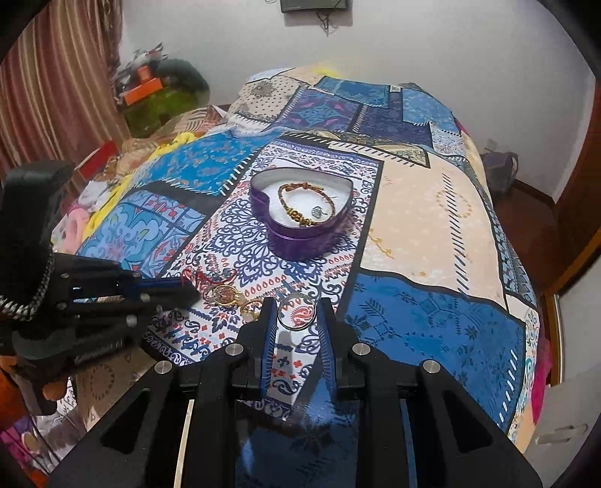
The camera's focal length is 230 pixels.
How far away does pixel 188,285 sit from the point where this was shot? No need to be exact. 17cm
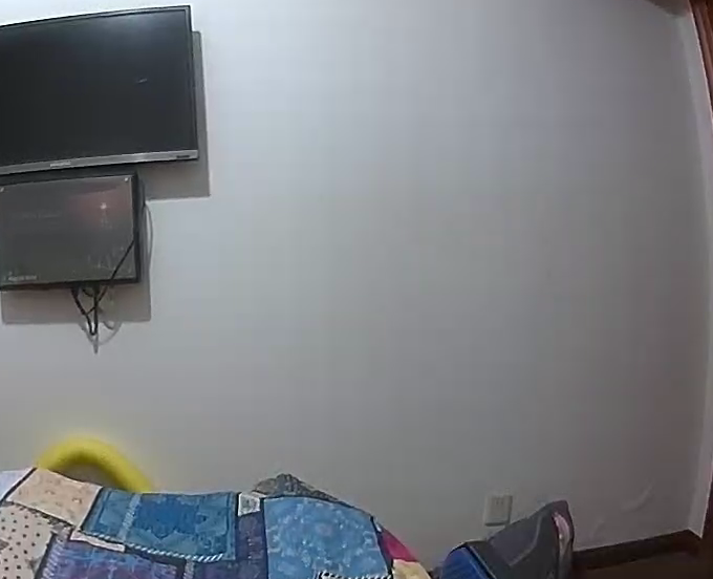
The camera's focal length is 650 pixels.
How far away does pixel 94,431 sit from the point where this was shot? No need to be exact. 163cm
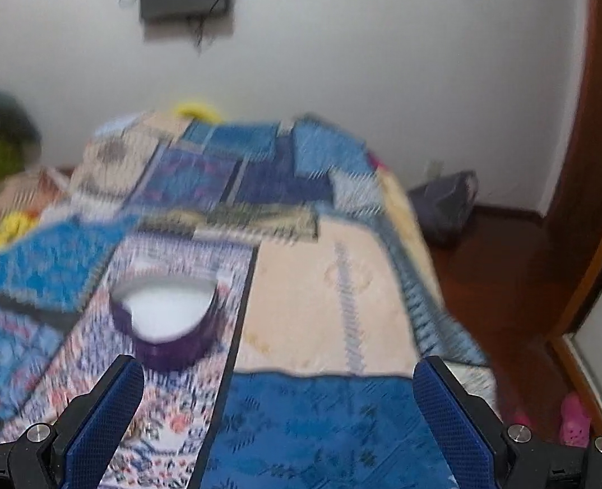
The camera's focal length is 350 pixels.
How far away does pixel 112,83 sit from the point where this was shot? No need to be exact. 136cm
